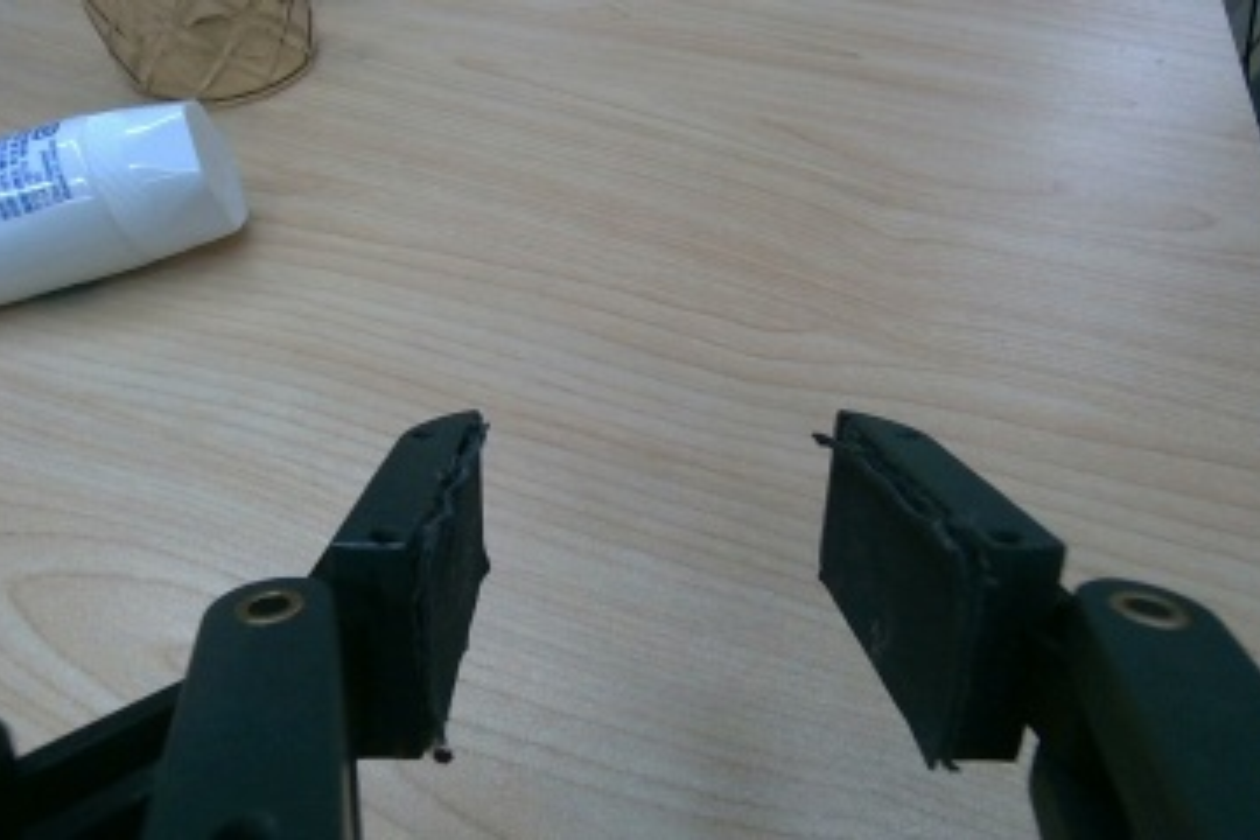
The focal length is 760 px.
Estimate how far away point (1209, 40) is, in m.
0.30
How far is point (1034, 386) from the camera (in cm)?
18.9
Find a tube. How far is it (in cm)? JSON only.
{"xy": [82, 197], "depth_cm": 18.7}
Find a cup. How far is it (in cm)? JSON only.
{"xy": [211, 50], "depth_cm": 25.3}
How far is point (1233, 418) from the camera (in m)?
0.18
